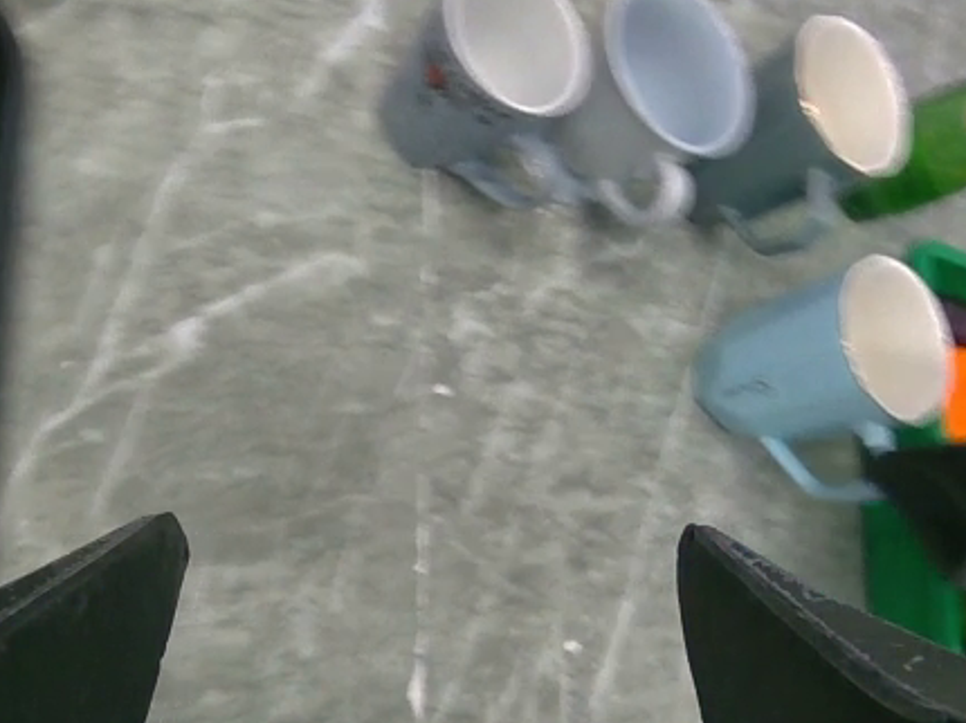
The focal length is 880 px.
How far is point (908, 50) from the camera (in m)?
0.687
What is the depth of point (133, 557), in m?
0.128
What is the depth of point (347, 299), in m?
0.404
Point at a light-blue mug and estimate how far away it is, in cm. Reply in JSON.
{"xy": [841, 355], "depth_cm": 40.7}
